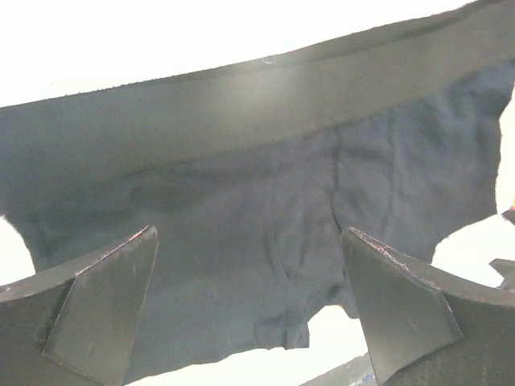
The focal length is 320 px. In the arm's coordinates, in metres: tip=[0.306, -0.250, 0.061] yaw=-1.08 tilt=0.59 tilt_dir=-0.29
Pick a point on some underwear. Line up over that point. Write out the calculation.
Underwear: at (241, 201)
Where the gripper would land: (217, 195)
Error right in the image: about 0.015 m
Error up in the image: about -0.007 m
Image right, in the arm's axes = (cos(yaw), sin(yaw)) = (cos(-1.08), sin(-1.08)) = (0.471, -0.882)
Image up, in the arm's axes = (-sin(yaw), cos(yaw)) = (0.882, 0.471)
Move = error right * image right + error up * image up = 0.015 * (0.471, -0.882) + (-0.007) * (0.882, 0.471) = (0.001, -0.017) m
New position = tip + move = (0.306, -0.250) + (0.001, -0.017) = (0.307, -0.267) m
Length of the move = sqrt(0.001^2 + (-0.017)^2) = 0.017 m
Lined up before the move (within 0.02 m)? 0.017 < 0.02, so yes
